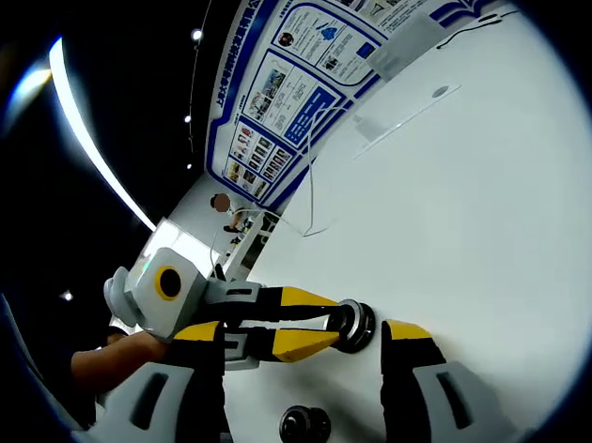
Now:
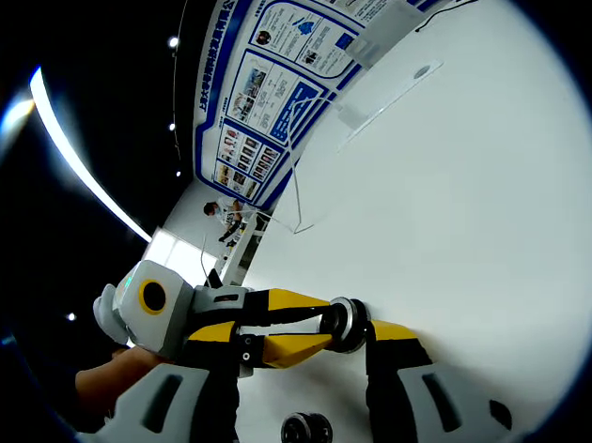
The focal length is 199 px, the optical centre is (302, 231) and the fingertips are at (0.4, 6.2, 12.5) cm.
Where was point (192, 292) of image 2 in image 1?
[205, 283]
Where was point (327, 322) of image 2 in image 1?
[335, 321]
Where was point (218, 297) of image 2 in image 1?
[231, 291]
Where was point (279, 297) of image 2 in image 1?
[292, 294]
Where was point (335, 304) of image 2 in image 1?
[344, 305]
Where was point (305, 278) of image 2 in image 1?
[314, 279]
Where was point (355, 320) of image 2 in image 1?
[362, 321]
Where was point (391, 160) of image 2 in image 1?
[405, 176]
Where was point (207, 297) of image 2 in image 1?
[220, 289]
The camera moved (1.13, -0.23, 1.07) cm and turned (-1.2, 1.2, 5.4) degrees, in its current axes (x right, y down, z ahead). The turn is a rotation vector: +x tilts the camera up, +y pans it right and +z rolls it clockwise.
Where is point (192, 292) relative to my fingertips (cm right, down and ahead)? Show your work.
In image 1: (205, 283)
Lens distortion: too large to triangulate
Estimated depth ≈ 15.5 cm
Right of the camera ≈ -10.0 cm
Down from the camera ≈ 5.6 cm
From the fingertips = (right, down, depth) − fingertips = (-10.0, 5.6, 15.5) − (0.4, 6.2, 12.5) = (-10.4, -0.6, 3.0) cm
If I closed now, would that point be between the fingertips? no
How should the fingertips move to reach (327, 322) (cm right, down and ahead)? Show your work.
In image 1: (335, 321)
Lens distortion: too large to triangulate
Estimated depth ≈ 13.4 cm
Right of the camera ≈ 1.8 cm
Down from the camera ≈ 6.7 cm
From the fingertips = (right, down, depth) − fingertips = (1.8, 6.7, 13.4) − (0.4, 6.2, 12.5) = (1.4, 0.5, 0.9) cm
If I closed now, would that point be between the fingertips? maybe
